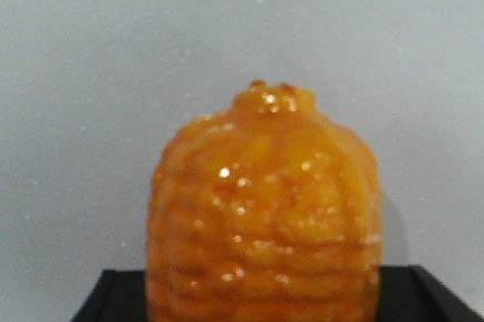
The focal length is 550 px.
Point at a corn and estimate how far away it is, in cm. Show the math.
Pixel: (265, 207)
Endpoints: (148, 261), (379, 261)
Size in the image = 379 - 148 = 231 px
True size ≈ 4.0 cm
Distance from the camera = focal length × true size / size in the image = 550 × 4.0 / 231 = 9.5 cm
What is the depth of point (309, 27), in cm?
13.5
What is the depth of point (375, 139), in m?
0.136
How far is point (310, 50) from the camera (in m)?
0.135
